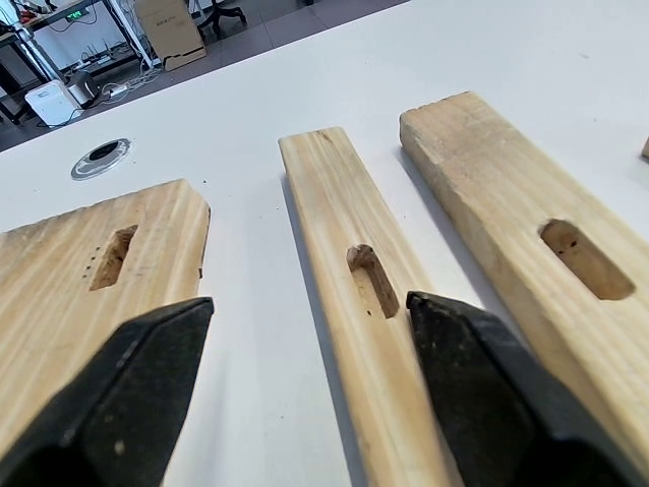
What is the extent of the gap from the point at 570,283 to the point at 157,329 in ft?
0.38

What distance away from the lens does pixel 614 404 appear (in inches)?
2.81

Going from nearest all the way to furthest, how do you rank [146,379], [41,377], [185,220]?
[146,379] → [41,377] → [185,220]

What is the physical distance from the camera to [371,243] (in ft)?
0.41

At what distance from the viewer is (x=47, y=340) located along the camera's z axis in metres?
0.12

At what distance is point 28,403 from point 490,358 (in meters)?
0.15

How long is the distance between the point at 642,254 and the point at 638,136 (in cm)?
9.7

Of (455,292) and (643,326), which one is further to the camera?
(455,292)

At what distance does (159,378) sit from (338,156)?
0.14 m

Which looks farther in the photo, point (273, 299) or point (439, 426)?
point (273, 299)

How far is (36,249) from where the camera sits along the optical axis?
0.549 ft

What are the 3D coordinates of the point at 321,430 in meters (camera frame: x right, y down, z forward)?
(-0.001, 0.061, 0.096)

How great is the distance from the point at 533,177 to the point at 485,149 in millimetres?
27

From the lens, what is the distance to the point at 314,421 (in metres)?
0.10

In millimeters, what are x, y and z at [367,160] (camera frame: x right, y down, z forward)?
(26, -50, 195)

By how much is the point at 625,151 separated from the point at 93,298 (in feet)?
0.82

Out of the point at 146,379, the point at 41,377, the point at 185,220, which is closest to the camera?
the point at 146,379

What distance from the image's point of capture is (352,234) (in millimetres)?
131

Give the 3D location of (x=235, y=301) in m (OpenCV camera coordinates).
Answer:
(-0.042, 0.028, 0.143)

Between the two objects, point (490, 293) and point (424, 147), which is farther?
point (424, 147)

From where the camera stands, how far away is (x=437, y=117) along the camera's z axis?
17.5 cm

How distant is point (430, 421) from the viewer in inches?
3.07

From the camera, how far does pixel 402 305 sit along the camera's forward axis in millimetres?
102
